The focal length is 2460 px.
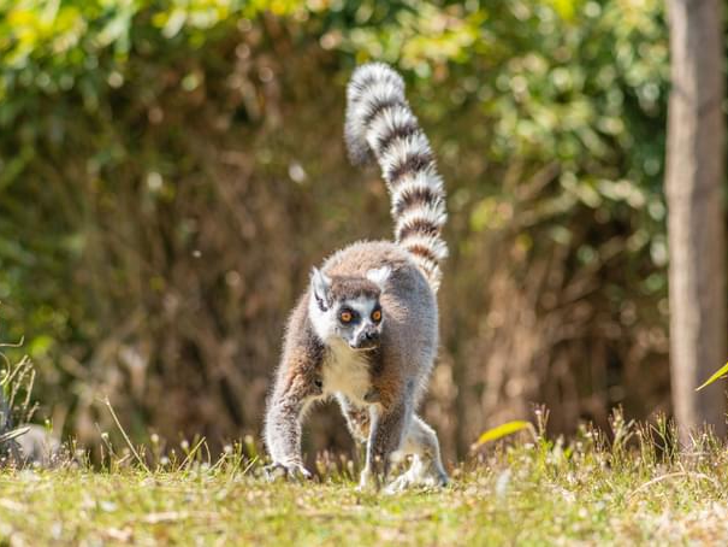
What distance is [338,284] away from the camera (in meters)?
8.88

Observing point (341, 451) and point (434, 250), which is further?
point (341, 451)

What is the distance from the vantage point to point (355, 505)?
6.89 metres

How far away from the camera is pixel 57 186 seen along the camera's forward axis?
15.4 meters

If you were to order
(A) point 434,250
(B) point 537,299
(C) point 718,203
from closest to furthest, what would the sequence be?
(A) point 434,250 → (C) point 718,203 → (B) point 537,299

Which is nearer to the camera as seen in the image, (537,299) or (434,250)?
(434,250)

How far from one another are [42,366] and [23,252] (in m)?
0.72

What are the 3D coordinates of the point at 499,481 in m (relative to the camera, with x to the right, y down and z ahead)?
(0.36, 0.55, 6.48)

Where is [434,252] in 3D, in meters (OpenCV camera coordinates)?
(0.30, -0.09, 10.41)

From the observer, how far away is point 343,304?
28.5 feet

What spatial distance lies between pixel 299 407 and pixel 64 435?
22.9 ft

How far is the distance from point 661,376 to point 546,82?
9.75 ft

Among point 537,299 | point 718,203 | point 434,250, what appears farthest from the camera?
point 537,299

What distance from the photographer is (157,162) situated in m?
15.0

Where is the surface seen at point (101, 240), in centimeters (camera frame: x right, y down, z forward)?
(-163, -21, 1533)

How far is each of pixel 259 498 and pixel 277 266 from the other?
8.48 metres

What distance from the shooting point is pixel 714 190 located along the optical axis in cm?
1326

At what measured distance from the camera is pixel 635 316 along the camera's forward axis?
661 inches

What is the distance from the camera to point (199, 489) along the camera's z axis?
266 inches

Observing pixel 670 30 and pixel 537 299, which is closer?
pixel 670 30

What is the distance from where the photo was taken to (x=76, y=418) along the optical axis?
15.3 meters

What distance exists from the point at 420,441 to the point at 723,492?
205 centimetres

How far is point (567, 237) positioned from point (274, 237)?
6.88ft
